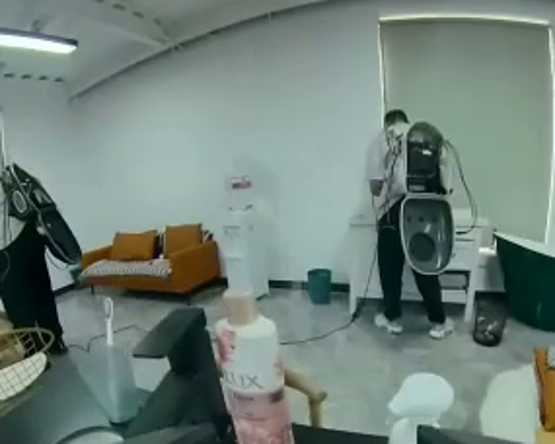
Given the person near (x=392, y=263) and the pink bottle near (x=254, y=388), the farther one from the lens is the person.
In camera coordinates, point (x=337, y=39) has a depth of 2.48 m.
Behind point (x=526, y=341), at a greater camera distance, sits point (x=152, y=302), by 1.50 m.
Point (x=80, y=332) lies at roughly 2.43 m from the camera.
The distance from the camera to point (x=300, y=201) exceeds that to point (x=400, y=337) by 1.02 m.
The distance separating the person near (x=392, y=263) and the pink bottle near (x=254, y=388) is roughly 1.74 m.
